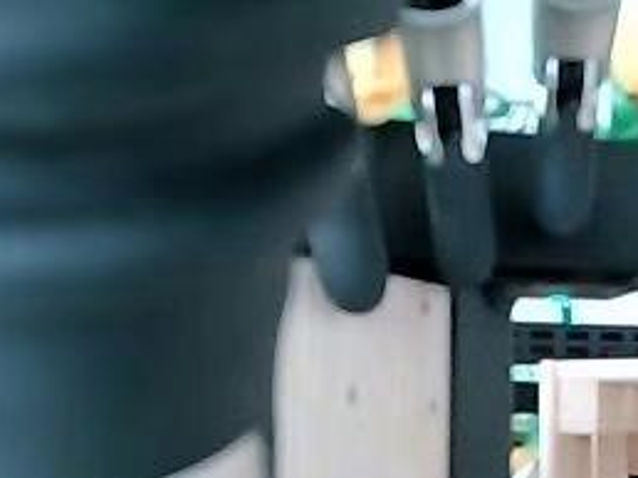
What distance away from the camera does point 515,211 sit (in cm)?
15.5

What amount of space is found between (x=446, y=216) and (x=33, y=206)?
0.327 feet

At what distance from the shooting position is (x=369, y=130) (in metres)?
0.154

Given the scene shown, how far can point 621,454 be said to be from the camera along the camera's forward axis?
1.346 feet

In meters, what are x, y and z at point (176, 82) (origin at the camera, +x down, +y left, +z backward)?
(-0.009, 0.008, -0.052)

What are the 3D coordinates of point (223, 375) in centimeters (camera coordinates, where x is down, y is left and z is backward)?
(1.1, 0.7, -6.2)

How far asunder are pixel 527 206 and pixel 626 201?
2.1 centimetres

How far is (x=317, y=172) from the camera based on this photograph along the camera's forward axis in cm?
6.0

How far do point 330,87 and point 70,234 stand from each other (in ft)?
0.069

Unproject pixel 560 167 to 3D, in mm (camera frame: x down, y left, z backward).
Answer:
(-14, -46, -149)

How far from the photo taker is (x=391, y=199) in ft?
0.503

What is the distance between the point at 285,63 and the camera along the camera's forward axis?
5.5cm

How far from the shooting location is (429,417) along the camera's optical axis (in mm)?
152

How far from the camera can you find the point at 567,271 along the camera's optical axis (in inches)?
6.11

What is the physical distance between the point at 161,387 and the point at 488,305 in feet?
0.360

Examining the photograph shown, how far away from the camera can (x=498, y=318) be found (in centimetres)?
16.0

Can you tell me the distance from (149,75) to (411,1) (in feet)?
0.278
